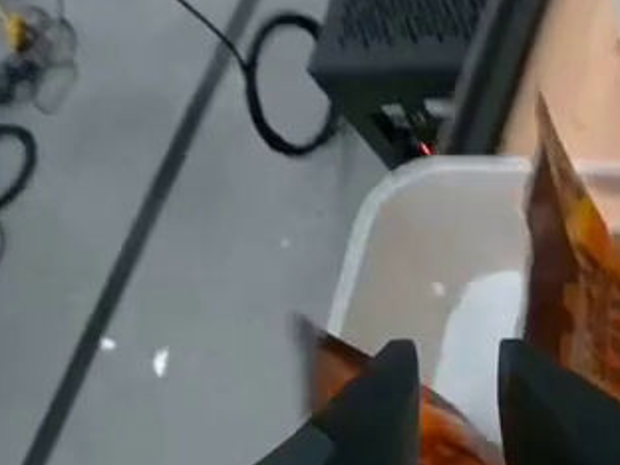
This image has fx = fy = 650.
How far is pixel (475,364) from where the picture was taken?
~24.5 centimeters
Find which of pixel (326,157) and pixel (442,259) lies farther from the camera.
pixel (326,157)
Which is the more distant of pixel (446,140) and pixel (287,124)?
pixel (287,124)
